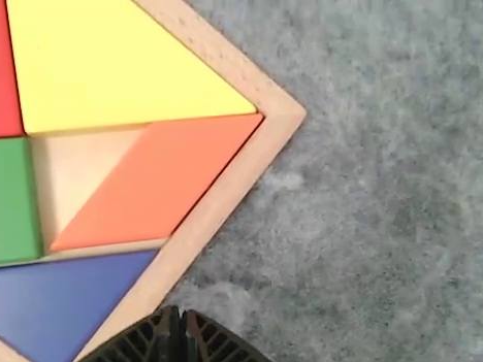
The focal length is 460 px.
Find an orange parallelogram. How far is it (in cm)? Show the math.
Location: (162, 174)
Edges: (123, 156), (189, 210)
Apparent size = √((189 - 123)² + (210 - 156)²) = 85 px
Real size ≈ 2.6 cm
Distance from the camera = focal length · real size / apparent size = 460 · 2.6 / 85 = 14.1 cm
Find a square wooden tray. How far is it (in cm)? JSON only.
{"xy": [219, 206], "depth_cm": 14.8}
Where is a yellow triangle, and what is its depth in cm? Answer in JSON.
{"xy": [99, 62], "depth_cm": 14.1}
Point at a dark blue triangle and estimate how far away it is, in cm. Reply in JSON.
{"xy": [42, 298], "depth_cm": 14.0}
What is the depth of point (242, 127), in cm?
14.8
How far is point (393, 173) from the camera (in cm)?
16.4
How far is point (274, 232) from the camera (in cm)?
15.9
